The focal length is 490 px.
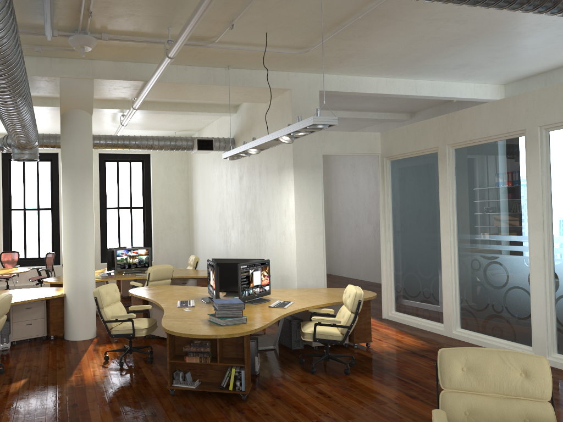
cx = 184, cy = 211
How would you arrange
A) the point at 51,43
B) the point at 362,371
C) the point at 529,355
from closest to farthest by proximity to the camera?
the point at 529,355 < the point at 362,371 < the point at 51,43

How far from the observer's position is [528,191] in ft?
20.3

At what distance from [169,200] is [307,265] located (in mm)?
7116

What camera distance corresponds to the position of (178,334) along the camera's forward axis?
4.97 m

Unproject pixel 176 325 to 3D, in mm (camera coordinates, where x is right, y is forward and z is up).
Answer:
(-80, 5325, -1246)

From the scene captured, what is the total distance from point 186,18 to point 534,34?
5065mm

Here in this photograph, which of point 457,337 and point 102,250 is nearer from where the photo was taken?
point 457,337

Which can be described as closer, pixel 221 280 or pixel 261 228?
pixel 221 280

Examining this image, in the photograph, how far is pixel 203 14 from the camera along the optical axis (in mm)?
5041

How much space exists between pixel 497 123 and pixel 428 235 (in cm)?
212

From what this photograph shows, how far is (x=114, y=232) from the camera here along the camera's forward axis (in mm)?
22425

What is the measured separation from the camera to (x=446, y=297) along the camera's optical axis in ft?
24.7

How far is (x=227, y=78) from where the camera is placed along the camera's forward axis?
8.23 m

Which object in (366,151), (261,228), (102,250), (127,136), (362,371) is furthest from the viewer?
(102,250)

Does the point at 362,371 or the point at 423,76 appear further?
the point at 423,76

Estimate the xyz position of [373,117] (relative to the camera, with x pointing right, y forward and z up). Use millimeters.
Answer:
(4680, 12042, 2315)

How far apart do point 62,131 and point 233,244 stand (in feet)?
16.9

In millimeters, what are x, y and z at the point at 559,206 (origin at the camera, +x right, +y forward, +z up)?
(4534, 5881, 50)

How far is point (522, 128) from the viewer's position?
625 cm

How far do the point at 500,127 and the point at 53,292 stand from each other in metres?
7.06

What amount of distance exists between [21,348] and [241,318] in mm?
3843

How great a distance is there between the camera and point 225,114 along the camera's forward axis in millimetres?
11140

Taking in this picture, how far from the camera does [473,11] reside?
6172 millimetres
